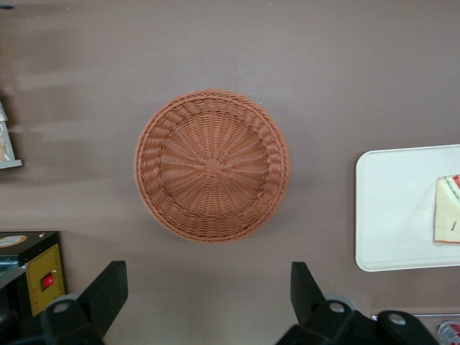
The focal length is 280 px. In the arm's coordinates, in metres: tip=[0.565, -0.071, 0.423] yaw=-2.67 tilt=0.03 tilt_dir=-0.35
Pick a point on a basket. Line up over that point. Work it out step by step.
Basket: pixel (212, 165)
Spot straight below the gripper: (229, 173)
Gap right in the image: about -0.033 m
Gap up in the image: about 0.016 m
Image right, in the arm's axes = (cos(yaw), sin(yaw)) = (cos(-2.67), sin(-2.67)) = (-0.891, -0.454)
Image up, in the arm's axes = (-sin(yaw), cos(yaw)) = (0.454, -0.891)
Move = gap right * image right + gap up * image up = -0.033 * (-0.891, -0.454) + 0.016 * (0.454, -0.891) = (0.037, 0.001) m
New position = tip + move = (0.565, -0.071) + (0.037, 0.001) = (0.602, -0.070) m
Length of the move = sqrt(0.037^2 + 0.001^2) = 0.037 m
Lined up already (within 0.02 m)? 0.037 >= 0.02, so no
